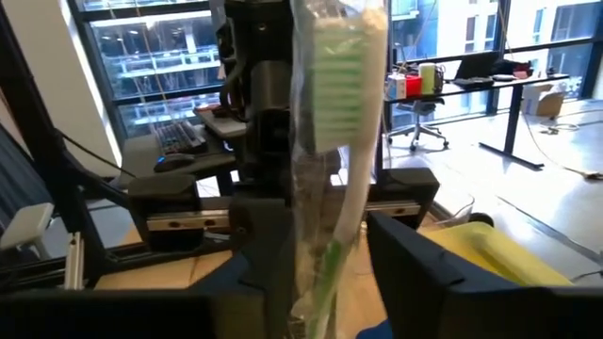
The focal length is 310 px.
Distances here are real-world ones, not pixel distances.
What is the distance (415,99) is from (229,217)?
233.7 centimetres

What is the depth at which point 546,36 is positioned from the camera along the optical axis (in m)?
3.927

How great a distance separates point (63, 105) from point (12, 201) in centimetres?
108.4

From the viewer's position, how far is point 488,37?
3.800 metres

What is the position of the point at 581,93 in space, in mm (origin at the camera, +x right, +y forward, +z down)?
(3898, 4302, -1077)

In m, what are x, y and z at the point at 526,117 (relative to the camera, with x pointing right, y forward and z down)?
(2.751, 3.810, -0.657)

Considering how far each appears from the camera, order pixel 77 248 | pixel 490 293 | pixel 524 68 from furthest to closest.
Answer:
pixel 524 68, pixel 77 248, pixel 490 293

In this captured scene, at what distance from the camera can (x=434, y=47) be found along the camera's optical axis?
3719mm

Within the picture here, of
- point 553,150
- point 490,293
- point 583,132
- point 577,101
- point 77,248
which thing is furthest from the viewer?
point 577,101

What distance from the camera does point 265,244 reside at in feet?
0.254

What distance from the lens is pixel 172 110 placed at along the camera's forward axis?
11.124ft

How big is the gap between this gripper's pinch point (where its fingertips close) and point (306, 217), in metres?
0.013

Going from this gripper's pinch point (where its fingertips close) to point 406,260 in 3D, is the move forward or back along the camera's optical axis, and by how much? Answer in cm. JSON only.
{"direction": "back", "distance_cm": 3.6}

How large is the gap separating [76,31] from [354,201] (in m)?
3.848

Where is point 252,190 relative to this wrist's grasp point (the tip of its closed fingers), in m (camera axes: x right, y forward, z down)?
(-0.043, 0.073, -0.006)

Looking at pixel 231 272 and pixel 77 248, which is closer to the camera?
pixel 231 272

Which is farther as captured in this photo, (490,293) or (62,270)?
(62,270)

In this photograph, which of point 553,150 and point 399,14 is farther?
point 399,14

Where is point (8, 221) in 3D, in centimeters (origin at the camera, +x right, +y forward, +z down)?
(-215.8, 217.9, 37.7)

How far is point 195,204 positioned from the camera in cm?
17.8

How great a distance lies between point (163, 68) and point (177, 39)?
1.130 ft

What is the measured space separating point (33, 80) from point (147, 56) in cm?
317.0

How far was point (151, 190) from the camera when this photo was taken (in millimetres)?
162

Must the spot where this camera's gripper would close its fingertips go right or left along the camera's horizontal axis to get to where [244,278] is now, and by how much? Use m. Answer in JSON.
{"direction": "left", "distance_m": 0.023}

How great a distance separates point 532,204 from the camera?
88.25 inches

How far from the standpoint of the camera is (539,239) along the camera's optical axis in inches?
73.95

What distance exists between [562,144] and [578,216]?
1477 mm
